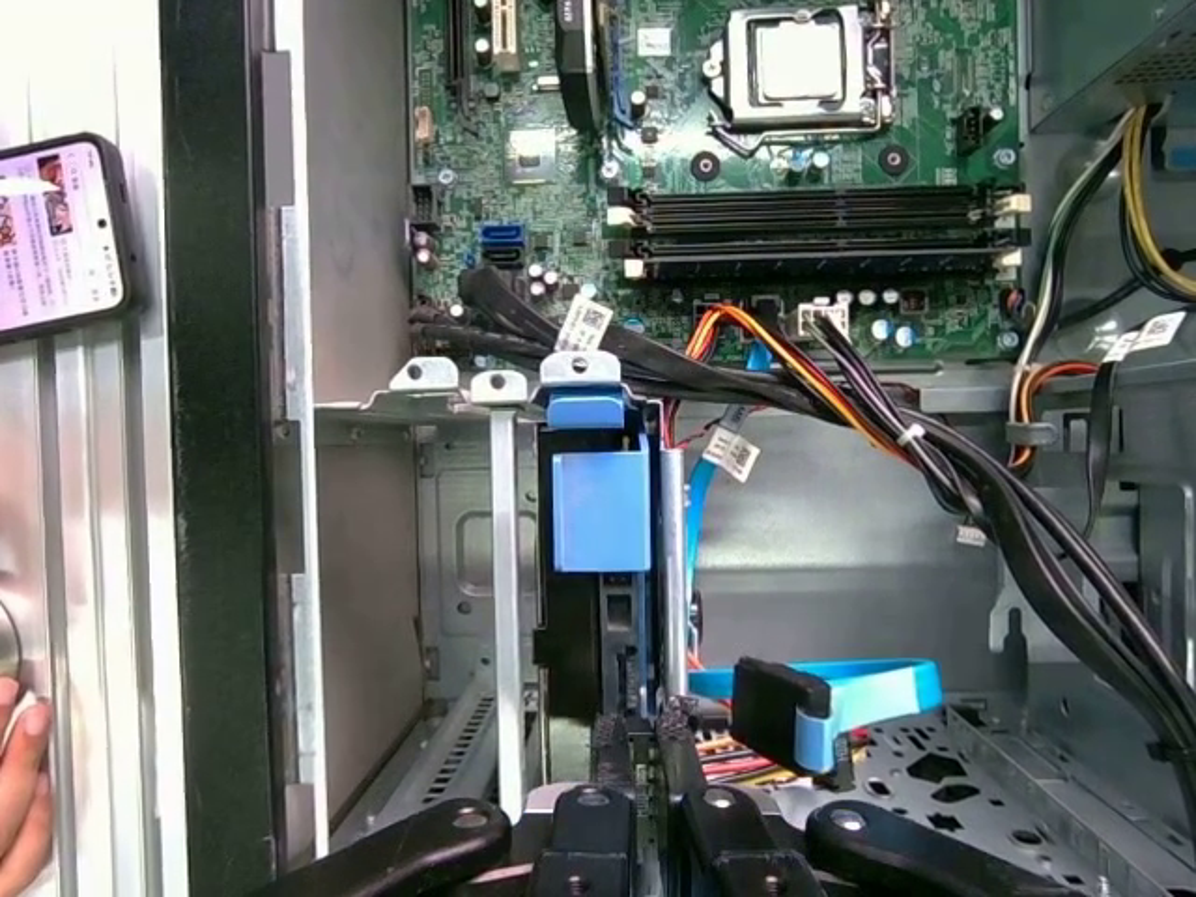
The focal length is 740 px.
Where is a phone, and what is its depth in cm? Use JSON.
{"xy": [56, 234], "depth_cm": 31.3}
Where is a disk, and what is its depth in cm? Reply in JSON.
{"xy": [602, 535], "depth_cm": 16.1}
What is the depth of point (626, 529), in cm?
16.1
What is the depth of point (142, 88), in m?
0.323
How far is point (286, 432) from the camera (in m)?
0.152
